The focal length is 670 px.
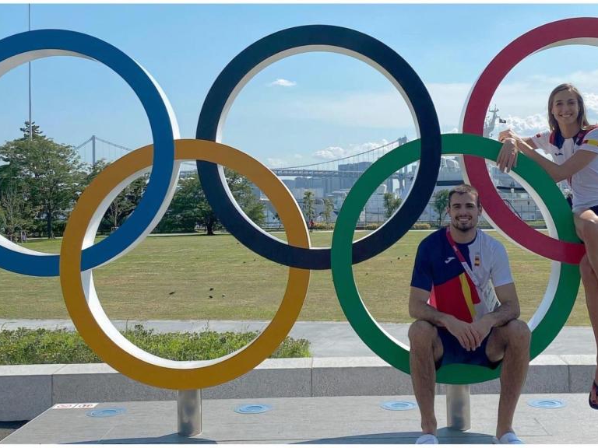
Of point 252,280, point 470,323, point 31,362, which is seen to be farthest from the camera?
point 252,280

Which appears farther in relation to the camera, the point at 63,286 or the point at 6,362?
the point at 6,362

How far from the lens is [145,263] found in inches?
1068

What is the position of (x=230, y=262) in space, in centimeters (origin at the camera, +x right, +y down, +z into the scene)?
(-279, 156, 2714)

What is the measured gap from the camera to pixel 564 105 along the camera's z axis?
516cm

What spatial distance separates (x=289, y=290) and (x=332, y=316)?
7454 millimetres

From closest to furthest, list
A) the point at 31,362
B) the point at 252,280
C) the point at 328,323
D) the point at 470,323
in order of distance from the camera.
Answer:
the point at 470,323
the point at 31,362
the point at 328,323
the point at 252,280

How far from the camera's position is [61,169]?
2154 inches

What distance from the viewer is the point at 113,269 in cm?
2427

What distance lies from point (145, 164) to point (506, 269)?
2.97 metres

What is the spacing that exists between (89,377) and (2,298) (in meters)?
10.9

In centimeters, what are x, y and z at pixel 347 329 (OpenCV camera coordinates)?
(80, 173, 1095)

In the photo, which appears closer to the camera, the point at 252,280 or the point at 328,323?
the point at 328,323

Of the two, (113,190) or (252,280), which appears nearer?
(113,190)

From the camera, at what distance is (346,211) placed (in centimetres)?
527

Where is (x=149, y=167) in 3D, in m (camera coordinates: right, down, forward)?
(-1.24, -0.47, 5.56)

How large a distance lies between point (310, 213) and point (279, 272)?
160 ft

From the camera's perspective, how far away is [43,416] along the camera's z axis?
19.7ft

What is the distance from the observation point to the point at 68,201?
54886 millimetres

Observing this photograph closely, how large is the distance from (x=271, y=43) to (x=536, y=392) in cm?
436

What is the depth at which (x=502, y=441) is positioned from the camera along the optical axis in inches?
194

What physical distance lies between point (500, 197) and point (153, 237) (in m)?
47.0

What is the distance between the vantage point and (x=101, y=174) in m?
5.51
